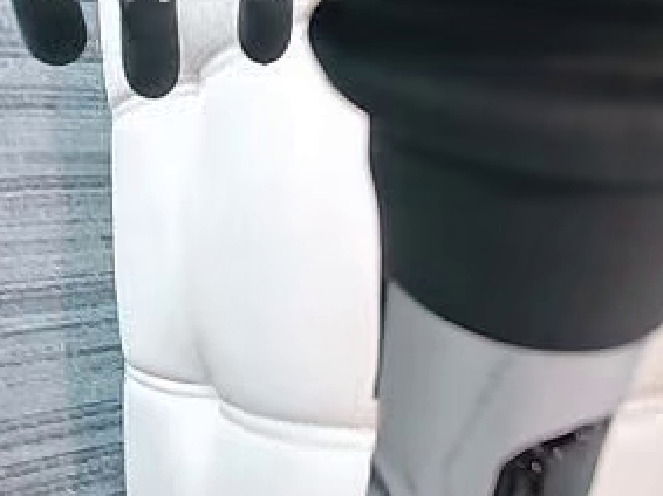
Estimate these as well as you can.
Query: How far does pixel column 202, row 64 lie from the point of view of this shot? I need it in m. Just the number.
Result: 0.422
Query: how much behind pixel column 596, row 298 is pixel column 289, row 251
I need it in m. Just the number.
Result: 0.306
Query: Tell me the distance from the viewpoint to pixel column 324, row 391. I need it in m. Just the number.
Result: 0.361
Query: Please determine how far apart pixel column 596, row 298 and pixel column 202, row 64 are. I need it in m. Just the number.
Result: 0.391
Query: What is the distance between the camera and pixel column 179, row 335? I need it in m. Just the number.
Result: 0.479
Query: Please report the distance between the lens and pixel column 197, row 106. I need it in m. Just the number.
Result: 0.430
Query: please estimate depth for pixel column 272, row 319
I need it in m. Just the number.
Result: 0.384
